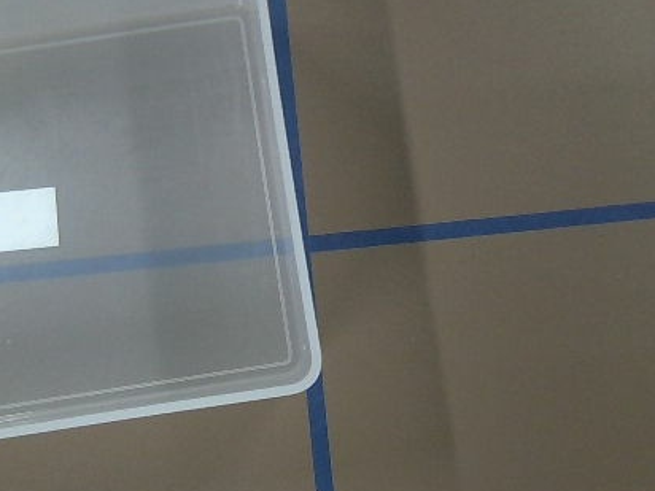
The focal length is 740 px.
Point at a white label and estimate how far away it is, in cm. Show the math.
Pixel: (18, 220)
Edge pixels: (15, 190), (21, 250)
Span in the image = √((21 - 15)² + (250 - 190)²) = 60 px
Physical span ≈ 3.6 cm
Distance = focal length × physical span / span in the image = 740 × 3.6 / 60 = 44.4 cm
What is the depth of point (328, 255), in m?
0.43
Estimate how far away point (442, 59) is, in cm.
44.4
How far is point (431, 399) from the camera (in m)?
0.42
